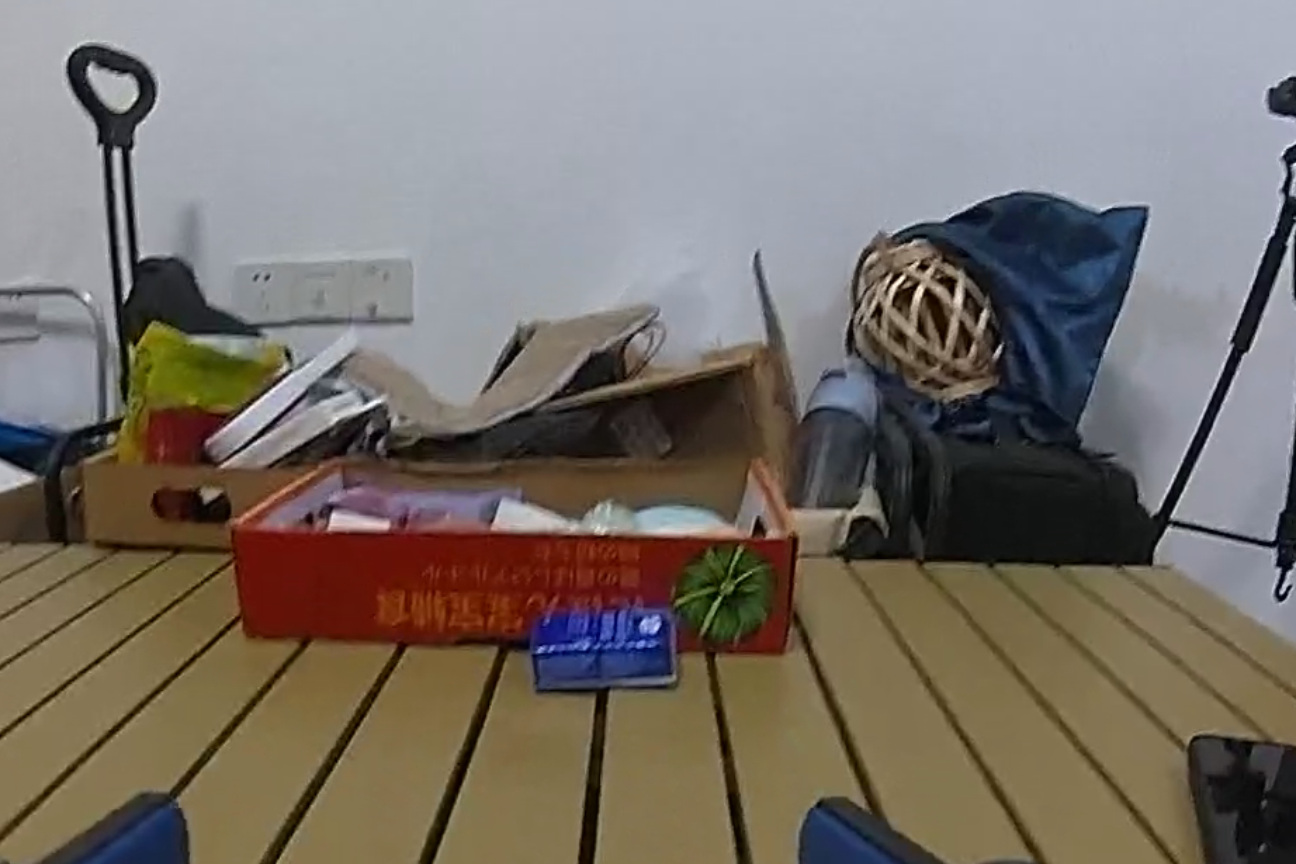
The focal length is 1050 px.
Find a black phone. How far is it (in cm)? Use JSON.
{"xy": [1269, 814], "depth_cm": 34.3}
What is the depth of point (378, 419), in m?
0.936
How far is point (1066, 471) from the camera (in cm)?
92.4
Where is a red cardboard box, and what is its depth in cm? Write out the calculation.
Position in the image: (301, 586)
Opposite edges: (235, 557), (794, 557)
Span in the image = 794 - 235 = 559 px
Actual span ≈ 32.4 cm
Distance = focal length * actual span / span in the image = 1050 * 32.4 / 559 = 60.9 cm
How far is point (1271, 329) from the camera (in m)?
1.166
